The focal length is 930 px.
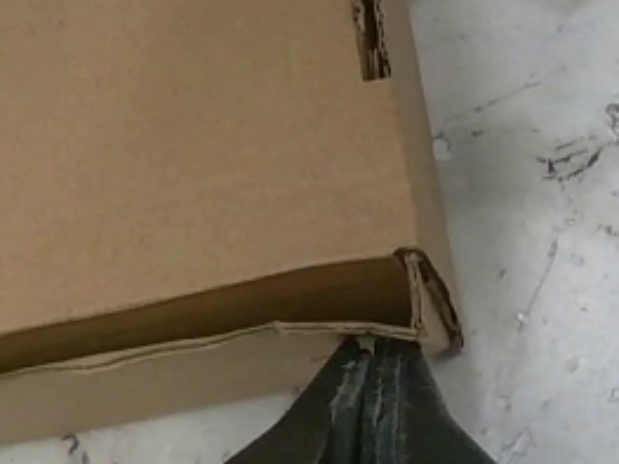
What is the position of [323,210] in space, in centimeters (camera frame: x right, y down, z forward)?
(0.2, -0.3, 13.8)

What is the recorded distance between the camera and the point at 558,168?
19.0cm

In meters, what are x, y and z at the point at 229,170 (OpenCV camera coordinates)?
(-0.012, -0.009, 0.146)

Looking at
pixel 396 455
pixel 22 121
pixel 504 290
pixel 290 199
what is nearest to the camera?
pixel 396 455

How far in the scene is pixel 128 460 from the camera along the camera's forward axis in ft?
0.620

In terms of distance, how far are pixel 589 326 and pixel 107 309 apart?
91 millimetres

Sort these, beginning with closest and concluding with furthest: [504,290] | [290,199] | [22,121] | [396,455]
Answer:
1. [396,455]
2. [290,199]
3. [22,121]
4. [504,290]

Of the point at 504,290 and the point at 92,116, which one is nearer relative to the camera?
the point at 92,116

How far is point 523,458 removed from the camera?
168mm

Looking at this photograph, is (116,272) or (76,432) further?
(76,432)

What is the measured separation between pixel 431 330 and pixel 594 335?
4.7 cm

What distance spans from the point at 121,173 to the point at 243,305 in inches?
1.18

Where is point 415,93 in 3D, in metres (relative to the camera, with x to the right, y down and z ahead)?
(0.021, -0.028, 0.185)

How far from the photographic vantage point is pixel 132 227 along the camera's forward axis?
5.73 inches

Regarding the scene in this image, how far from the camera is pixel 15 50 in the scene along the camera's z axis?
0.557 feet

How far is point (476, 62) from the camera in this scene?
0.207 metres

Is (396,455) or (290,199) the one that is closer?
(396,455)

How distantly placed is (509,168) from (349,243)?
0.234 ft

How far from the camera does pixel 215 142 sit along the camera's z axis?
0.149 meters

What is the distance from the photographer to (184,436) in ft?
0.616

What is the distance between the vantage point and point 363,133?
0.142 meters

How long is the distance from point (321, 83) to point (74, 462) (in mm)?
96

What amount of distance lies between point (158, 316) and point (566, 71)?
10.9 centimetres
